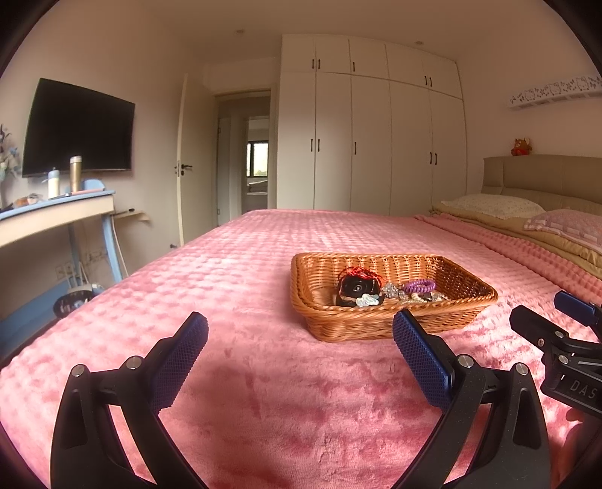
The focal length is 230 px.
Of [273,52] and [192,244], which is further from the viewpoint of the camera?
[273,52]

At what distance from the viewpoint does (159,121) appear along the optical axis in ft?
5.152

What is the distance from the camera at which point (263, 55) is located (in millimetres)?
2111

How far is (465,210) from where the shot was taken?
118.9cm

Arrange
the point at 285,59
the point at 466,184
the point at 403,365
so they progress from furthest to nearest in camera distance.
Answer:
the point at 466,184 > the point at 285,59 > the point at 403,365

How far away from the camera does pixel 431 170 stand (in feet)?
6.686

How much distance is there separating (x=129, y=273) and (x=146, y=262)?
8.74 inches

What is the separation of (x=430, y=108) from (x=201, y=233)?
2.999m

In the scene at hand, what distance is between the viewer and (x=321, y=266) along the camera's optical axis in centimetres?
39.0

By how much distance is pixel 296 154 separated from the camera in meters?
2.072

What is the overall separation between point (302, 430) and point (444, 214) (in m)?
1.608

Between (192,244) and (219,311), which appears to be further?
(192,244)

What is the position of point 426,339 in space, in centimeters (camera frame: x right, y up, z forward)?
(5.0, -3.6, 7.7)

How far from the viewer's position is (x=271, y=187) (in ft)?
8.319

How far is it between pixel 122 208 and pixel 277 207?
1.424 m

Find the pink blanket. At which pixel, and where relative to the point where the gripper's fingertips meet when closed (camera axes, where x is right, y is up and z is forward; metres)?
[233, 271], offset (-0.136, -0.011, 0.324)

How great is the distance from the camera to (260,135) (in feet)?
12.894

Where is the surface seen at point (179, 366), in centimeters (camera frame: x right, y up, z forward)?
(-4.9, -4.7, 7.5)
